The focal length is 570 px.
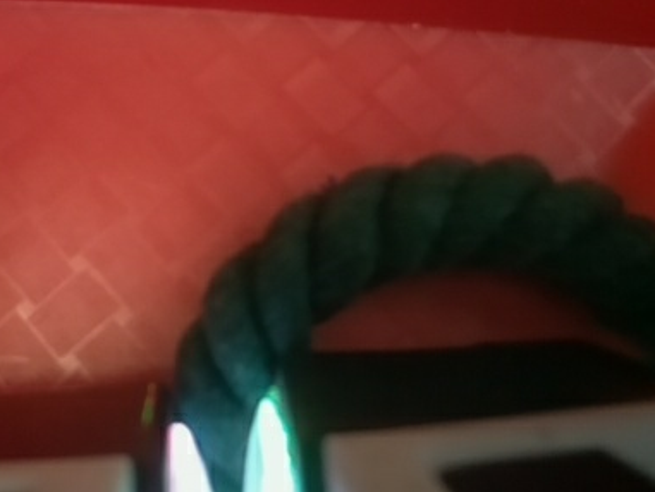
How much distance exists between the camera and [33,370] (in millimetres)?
63

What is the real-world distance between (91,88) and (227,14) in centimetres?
2.0

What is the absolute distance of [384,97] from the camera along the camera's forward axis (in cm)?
7.5

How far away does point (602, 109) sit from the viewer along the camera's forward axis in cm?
8.0

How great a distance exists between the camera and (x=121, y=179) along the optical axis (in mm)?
67

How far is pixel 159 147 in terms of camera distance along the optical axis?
0.07 meters

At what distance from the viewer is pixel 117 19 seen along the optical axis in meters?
0.07

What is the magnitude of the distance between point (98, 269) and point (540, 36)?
6.6 centimetres

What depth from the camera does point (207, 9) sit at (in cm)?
7.1

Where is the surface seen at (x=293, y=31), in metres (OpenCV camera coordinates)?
(-0.004, -0.028, 0.073)

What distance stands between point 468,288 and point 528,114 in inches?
0.97

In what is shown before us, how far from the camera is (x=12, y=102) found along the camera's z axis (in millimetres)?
65

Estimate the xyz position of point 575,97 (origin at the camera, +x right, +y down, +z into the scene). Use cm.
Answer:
(3.3, -2.0, 8.0)

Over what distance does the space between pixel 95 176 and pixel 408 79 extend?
42 millimetres

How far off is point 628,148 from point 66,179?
0.241 feet

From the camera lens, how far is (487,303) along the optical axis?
0.07 m

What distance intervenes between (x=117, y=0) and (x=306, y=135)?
30mm

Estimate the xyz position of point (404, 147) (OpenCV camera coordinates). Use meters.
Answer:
(0.010, -0.013, 0.075)
